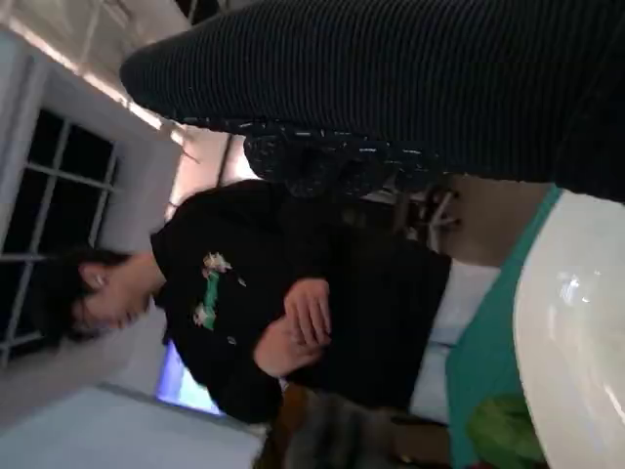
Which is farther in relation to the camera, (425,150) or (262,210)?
(262,210)

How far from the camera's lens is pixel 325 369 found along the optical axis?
726mm

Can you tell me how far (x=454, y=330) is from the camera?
70.6 cm

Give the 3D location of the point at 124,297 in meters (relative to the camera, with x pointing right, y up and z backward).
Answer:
(-0.371, -0.128, -0.777)

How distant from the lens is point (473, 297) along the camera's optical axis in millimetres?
711

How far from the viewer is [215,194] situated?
802mm

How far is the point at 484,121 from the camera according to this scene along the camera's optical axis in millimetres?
63

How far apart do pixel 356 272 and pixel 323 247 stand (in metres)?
0.079

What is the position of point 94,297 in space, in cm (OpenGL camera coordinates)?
(-43.3, -12.8, -77.9)

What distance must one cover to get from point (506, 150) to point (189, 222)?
760mm

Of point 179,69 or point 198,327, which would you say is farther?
point 198,327

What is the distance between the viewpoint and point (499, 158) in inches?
2.60

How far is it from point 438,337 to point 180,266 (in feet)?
1.658

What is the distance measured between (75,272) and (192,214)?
0.888 feet

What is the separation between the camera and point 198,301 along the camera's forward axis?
749 mm

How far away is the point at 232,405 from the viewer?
28.25 inches

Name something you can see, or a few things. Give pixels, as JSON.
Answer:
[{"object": "dark-paned window", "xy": [49, 166]}]
